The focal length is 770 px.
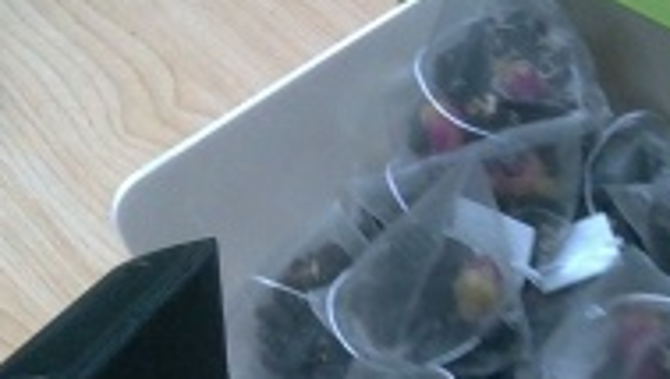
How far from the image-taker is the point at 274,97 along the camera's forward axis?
184 millimetres

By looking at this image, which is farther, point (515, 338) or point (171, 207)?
point (171, 207)

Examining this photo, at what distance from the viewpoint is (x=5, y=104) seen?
39.1 centimetres

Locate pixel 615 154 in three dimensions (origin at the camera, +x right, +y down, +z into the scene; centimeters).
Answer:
(6.6, -0.8, 17.5)

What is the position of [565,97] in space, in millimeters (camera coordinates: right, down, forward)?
(53, -21, 174)

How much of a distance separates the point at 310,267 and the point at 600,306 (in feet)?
0.234

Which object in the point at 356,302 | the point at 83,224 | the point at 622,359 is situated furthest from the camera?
the point at 83,224

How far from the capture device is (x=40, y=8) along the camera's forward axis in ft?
1.445

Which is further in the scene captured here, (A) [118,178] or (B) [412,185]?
(A) [118,178]

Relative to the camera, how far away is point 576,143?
6.77 inches

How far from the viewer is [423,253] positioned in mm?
164

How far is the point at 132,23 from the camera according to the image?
41.9cm

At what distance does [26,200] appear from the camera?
343mm

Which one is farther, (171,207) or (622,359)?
(171,207)

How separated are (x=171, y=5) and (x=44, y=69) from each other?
0.071m

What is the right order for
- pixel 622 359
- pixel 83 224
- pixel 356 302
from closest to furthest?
pixel 622 359, pixel 356 302, pixel 83 224

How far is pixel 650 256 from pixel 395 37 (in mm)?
82

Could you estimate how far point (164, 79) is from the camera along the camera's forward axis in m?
0.383

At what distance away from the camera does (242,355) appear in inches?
7.71

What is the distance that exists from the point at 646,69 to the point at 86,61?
30.2 centimetres

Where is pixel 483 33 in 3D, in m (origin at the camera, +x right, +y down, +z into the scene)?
(0.036, -0.037, 0.185)

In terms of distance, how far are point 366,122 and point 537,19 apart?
50 mm
